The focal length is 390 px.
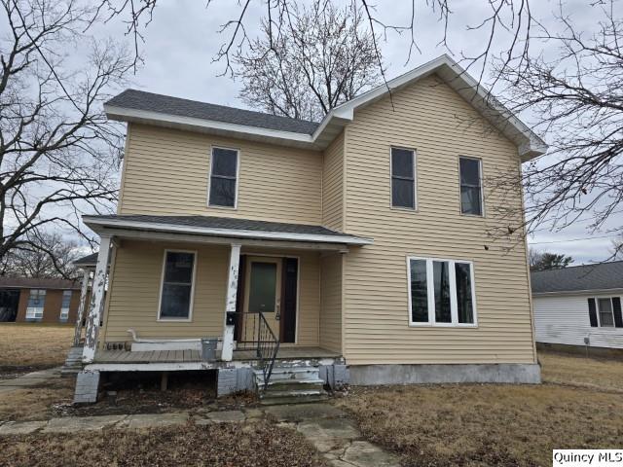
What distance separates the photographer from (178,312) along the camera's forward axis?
863 cm

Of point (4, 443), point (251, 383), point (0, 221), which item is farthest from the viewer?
point (0, 221)

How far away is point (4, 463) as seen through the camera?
417 centimetres

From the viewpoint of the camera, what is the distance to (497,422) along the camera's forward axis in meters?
5.87

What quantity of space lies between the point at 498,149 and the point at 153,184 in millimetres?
8788

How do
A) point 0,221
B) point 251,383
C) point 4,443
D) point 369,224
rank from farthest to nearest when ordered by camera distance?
1. point 0,221
2. point 369,224
3. point 251,383
4. point 4,443

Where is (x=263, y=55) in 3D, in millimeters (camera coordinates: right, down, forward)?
(-397, -1465, 3236)

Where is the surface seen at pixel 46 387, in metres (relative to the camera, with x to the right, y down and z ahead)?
(-5.32, 3.09, 7.87)

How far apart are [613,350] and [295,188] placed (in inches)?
665

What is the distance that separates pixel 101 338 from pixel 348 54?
14266 mm

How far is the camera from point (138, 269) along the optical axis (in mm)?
8477

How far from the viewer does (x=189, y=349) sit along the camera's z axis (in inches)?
330

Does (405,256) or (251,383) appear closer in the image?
(251,383)

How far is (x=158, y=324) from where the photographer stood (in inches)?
331

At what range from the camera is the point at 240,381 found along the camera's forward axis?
7391 millimetres

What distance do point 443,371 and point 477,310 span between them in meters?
1.67

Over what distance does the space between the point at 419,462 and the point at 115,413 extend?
4.65 metres

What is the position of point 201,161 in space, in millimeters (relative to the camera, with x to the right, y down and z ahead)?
(-2594, -1695, 9297)

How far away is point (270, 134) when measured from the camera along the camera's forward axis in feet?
31.1

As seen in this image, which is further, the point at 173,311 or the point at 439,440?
the point at 173,311

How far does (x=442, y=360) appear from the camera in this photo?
892 centimetres

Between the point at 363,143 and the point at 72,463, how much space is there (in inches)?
308

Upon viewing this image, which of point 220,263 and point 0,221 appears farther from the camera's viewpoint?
point 0,221
